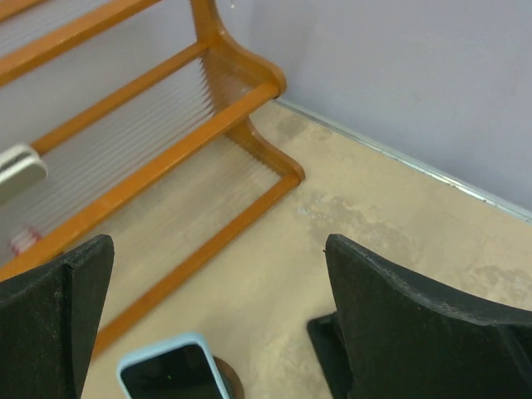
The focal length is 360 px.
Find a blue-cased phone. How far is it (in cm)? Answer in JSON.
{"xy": [165, 370], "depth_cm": 28.7}
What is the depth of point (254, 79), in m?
0.43
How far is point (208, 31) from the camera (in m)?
0.45
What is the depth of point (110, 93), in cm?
45.1
